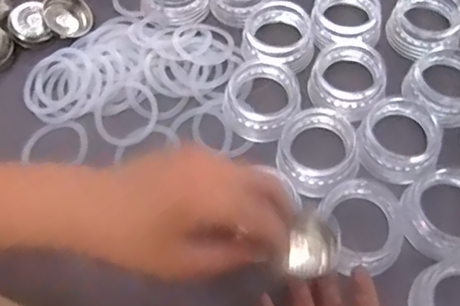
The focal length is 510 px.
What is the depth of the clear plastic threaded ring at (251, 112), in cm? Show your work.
Endpoints: (259, 59), (259, 143)
Real size ≈ 7.0 cm
Size in the image = 143 − 59 = 84 px
Distance = focal length × real size ÷ size in the image = 510 × 7.0 ÷ 84 = 42.5 cm
